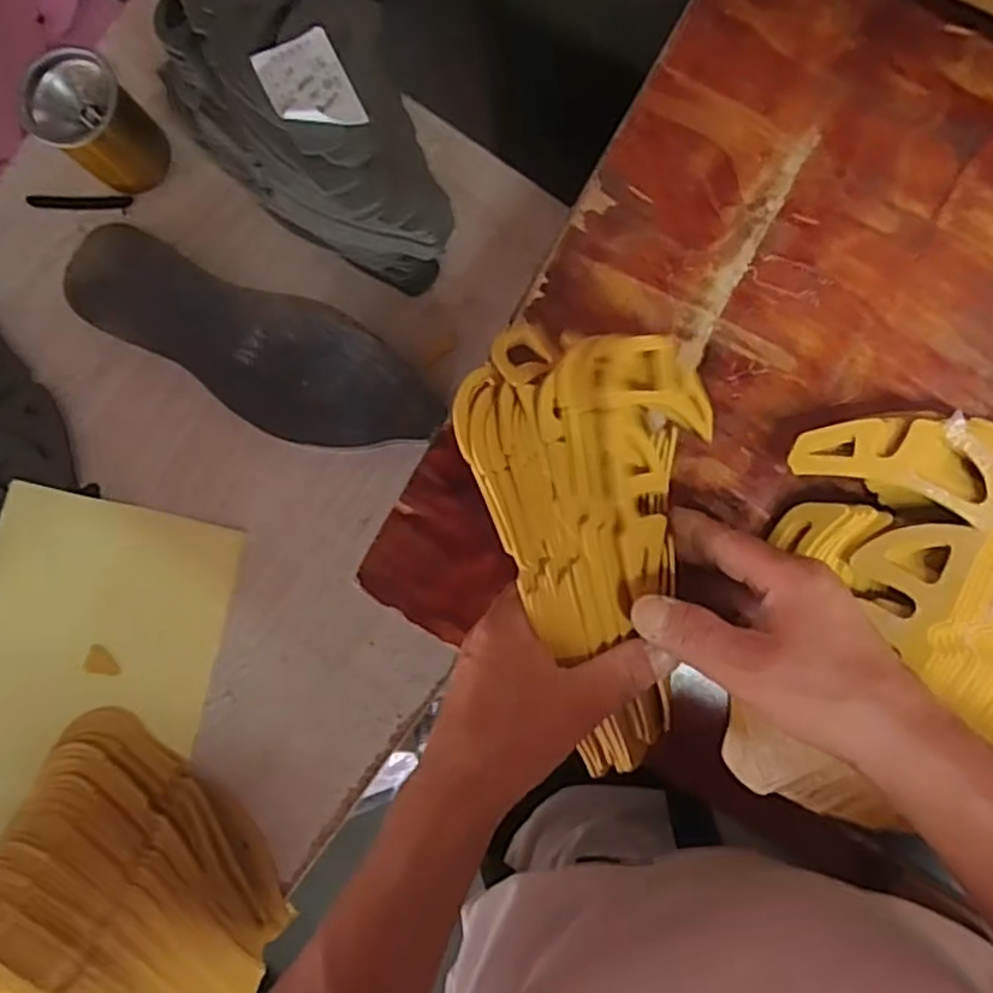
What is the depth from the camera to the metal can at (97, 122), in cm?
60.3
